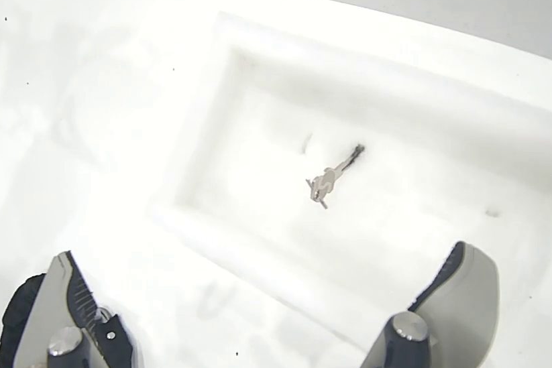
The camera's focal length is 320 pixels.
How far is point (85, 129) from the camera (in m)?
0.34
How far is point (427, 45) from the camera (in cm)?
20.5
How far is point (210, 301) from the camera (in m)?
0.29
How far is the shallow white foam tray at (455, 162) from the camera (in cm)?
21.6
